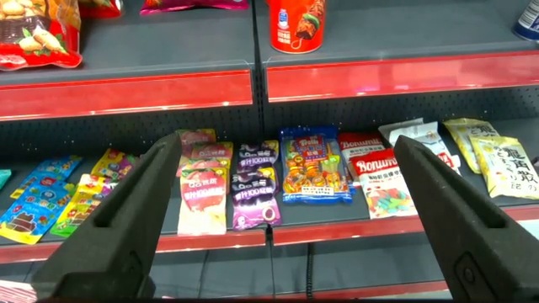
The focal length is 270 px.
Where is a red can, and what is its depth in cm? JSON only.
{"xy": [296, 23], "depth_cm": 29.8}
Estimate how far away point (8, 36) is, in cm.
30.5
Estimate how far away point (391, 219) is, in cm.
63.0
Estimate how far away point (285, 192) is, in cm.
64.1
